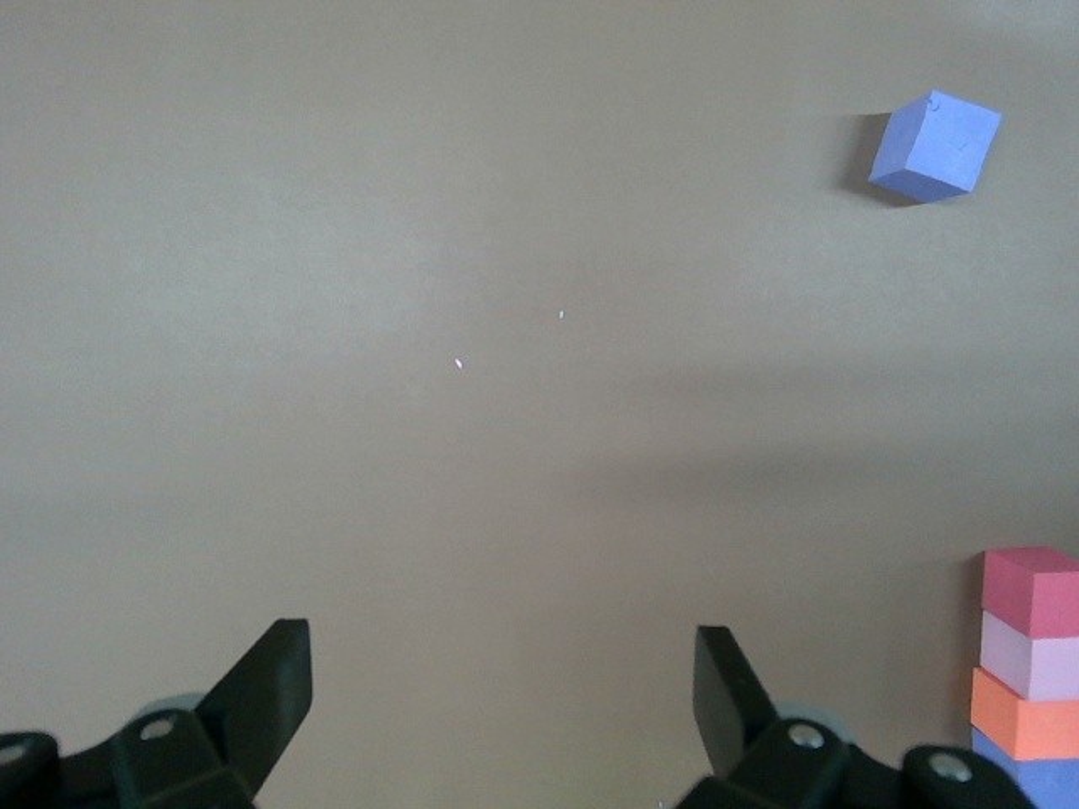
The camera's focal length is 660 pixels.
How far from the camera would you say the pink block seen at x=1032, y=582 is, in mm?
Roughly 556 mm.
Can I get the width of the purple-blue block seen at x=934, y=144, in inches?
It's about 3.2 in across.
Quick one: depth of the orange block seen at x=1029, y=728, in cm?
57.3 cm.
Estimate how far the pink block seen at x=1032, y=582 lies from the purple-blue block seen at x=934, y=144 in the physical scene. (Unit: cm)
approx 37.7 cm
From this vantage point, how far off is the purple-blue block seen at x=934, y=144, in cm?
It's roughly 50.8 cm from the lens.
